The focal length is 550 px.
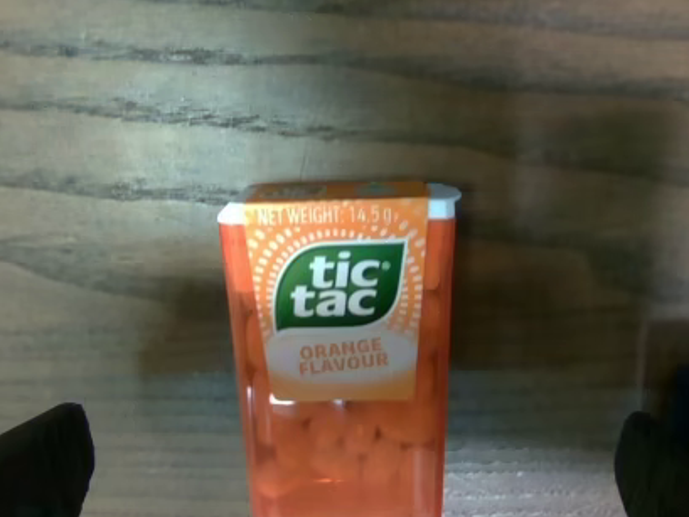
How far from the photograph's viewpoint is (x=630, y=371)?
10.6 cm

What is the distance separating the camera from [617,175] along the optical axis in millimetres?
96

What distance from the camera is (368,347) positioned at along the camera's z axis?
0.298ft

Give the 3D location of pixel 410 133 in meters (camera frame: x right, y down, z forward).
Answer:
(0.011, -0.022, 0.095)

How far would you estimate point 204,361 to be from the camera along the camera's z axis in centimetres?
10.8

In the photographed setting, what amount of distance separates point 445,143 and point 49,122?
70 millimetres

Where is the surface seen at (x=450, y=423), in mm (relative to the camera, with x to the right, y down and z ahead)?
(21, 33, 111)

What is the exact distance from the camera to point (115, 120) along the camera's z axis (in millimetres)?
95

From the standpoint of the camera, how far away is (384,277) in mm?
87

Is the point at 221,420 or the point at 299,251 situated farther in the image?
the point at 221,420

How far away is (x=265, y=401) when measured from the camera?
95 mm

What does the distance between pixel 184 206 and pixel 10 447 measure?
0.047 meters

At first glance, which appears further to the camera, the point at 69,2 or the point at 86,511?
the point at 86,511

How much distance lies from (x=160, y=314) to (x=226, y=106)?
4.2cm

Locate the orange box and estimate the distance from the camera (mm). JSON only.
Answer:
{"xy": [339, 346], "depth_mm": 91}

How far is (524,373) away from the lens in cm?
10.7

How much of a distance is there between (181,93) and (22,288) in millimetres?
50
